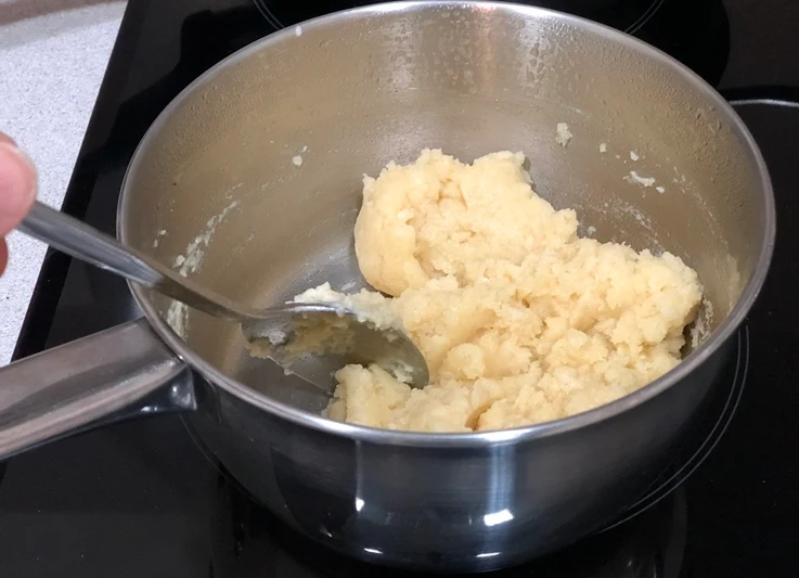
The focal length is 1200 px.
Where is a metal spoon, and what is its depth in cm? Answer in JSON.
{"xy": [258, 325], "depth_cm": 35.0}
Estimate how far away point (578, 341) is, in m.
0.357
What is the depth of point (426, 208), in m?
0.404
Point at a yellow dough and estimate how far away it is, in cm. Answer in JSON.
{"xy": [504, 303], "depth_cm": 37.3}
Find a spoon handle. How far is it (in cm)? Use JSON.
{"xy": [121, 259], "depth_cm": 28.6}
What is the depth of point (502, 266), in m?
0.384
